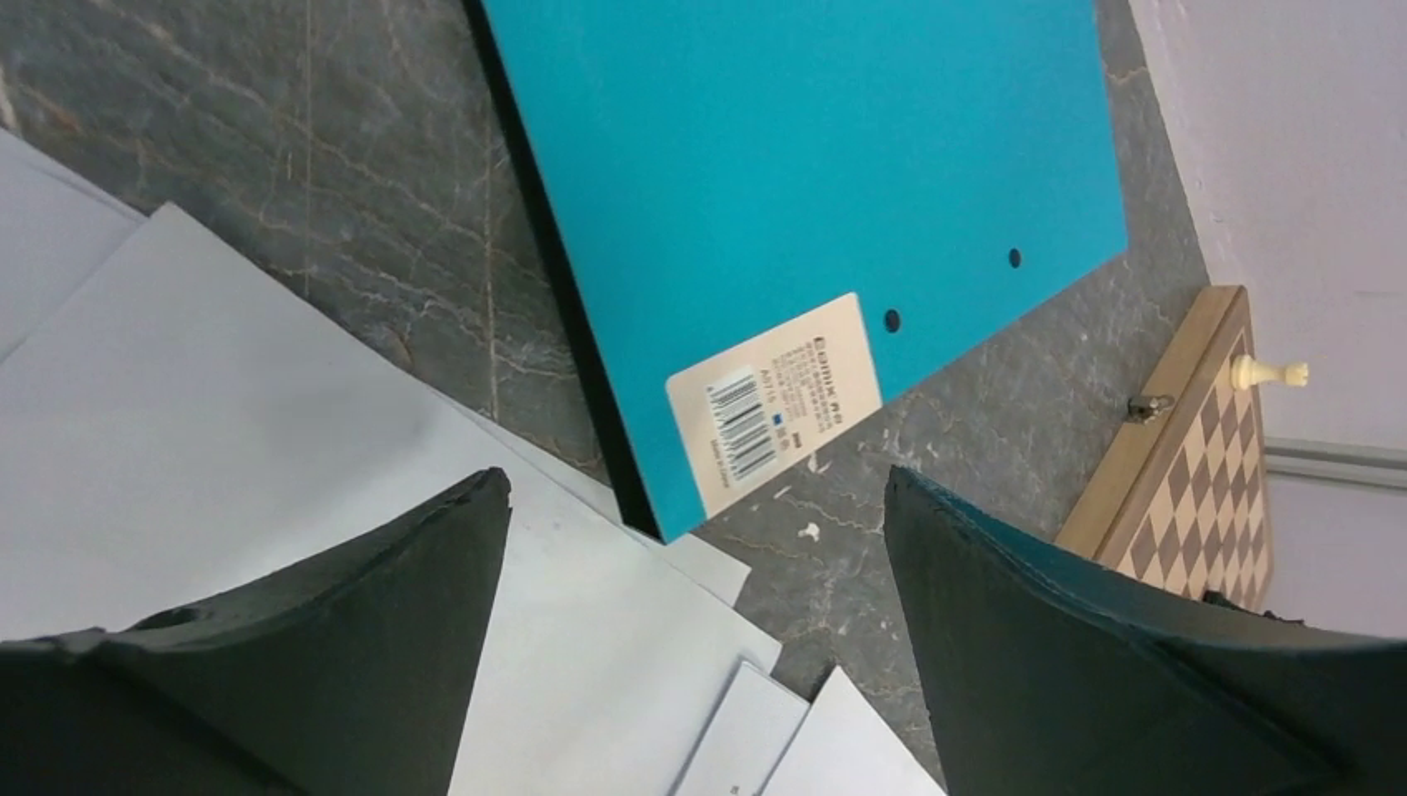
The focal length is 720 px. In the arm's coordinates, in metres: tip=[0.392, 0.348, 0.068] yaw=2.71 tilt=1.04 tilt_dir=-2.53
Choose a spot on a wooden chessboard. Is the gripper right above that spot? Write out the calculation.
Wooden chessboard: at (1170, 523)
Spot straight below the gripper: (568, 458)
Gap right in the image ≈ 0.392 m
Gap up in the image ≈ -0.070 m
Image right, in the arm's axes = (cos(yaw), sin(yaw)) = (cos(2.71), sin(2.71)) = (-0.908, 0.418)
Image up, in the arm's axes = (-sin(yaw), cos(yaw)) = (-0.418, -0.908)
Move = gap right * image right + gap up * image up = 0.392 * (-0.908, 0.418) + (-0.070) * (-0.418, -0.908) = (-0.327, 0.227) m
Target = tip + move = (0.392, 0.348) + (-0.327, 0.227) = (0.065, 0.575) m
Distance to move = sqrt((-0.327)^2 + 0.227^2) = 0.398 m
Lined up (within 0.02 m)? 0.398 >= 0.02, so no
